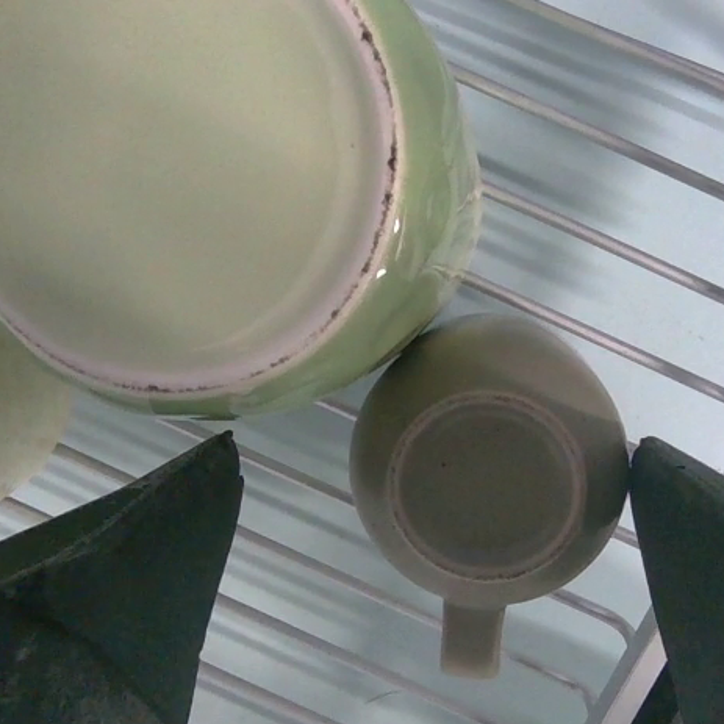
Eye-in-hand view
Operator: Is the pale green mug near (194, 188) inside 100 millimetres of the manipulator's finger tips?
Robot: yep
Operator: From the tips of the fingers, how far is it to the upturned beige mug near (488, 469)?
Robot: 25 millimetres
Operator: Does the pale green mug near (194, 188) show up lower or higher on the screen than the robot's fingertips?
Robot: higher
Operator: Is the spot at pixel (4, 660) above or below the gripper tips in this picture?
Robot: below
